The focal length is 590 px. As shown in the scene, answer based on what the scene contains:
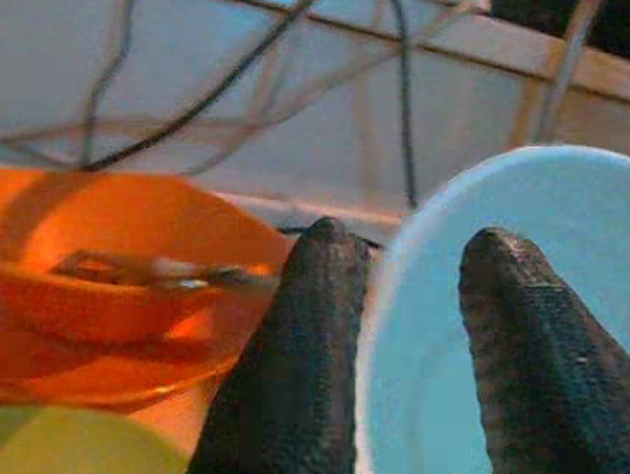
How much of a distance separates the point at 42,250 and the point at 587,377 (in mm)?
355

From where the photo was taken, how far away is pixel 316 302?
7.4 centimetres

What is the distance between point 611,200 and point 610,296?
0.036 metres

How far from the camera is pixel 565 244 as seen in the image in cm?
17.6

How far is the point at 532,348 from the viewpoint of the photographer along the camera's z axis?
0.067 m

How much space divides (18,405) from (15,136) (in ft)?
0.868

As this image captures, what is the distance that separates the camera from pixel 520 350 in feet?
0.228

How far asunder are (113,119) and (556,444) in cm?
44.2

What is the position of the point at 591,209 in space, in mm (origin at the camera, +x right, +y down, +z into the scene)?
(83, -8, 168)

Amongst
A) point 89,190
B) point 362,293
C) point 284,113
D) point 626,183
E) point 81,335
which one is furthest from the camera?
point 284,113

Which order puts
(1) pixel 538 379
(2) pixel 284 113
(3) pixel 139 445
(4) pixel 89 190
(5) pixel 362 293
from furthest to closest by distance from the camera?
(2) pixel 284 113
(4) pixel 89 190
(3) pixel 139 445
(5) pixel 362 293
(1) pixel 538 379

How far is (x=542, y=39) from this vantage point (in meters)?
0.512

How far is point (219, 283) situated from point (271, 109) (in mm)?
285

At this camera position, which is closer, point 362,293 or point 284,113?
point 362,293

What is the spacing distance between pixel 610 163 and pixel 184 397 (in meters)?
0.225

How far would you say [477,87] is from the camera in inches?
20.81

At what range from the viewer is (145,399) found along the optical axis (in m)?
0.288

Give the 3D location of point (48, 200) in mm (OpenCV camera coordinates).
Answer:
(-164, -23, 376)

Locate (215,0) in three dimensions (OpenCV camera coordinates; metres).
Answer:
(-0.077, -0.182, 0.453)

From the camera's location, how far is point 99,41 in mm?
448

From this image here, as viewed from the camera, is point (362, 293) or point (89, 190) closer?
point (362, 293)

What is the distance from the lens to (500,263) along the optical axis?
0.275ft

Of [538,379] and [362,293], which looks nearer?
[538,379]
